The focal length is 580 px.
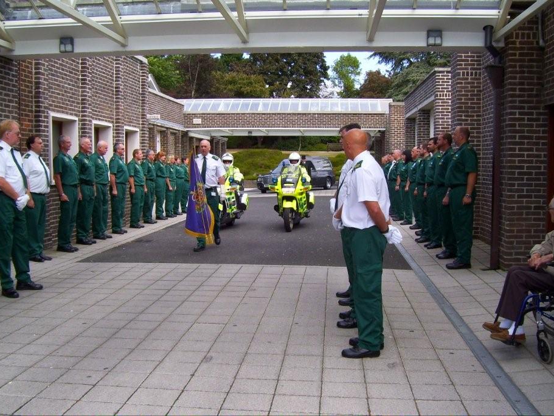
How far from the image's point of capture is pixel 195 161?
34.8 ft

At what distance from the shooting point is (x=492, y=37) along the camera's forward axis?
8.38 metres

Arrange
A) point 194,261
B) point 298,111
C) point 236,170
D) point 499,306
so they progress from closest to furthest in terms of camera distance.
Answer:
1. point 499,306
2. point 194,261
3. point 236,170
4. point 298,111

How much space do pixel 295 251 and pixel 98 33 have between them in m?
5.03

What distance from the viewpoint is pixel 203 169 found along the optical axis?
10674 millimetres

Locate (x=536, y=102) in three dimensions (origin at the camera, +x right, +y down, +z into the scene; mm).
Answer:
(3692, -1496, 8205)

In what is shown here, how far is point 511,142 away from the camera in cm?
820

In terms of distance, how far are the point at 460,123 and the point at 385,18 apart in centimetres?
429

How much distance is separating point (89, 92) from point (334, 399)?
34.8 ft

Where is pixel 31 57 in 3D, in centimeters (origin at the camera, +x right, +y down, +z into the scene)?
(-403, -246, 948)

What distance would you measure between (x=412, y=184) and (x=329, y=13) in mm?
6225

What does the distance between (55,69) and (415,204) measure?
26.7 feet

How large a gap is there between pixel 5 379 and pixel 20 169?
134 inches

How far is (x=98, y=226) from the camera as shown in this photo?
12.3 m

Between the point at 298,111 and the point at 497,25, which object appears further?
the point at 298,111

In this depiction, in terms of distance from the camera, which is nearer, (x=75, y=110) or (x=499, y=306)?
(x=499, y=306)

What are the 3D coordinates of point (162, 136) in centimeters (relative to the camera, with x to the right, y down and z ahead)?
(-523, -325, 2641)

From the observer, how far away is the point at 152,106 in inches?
947

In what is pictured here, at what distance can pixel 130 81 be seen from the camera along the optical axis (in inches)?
618

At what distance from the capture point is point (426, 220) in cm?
1178

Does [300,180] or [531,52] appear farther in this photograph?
[300,180]

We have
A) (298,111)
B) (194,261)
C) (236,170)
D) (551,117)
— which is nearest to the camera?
(551,117)

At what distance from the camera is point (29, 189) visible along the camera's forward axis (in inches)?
317
